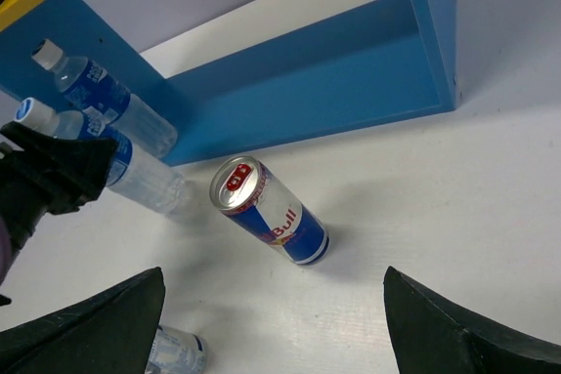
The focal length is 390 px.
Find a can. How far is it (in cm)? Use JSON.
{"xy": [248, 194], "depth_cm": 30.0}
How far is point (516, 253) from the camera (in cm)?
30.6
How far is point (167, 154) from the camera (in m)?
0.607
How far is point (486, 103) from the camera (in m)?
0.374
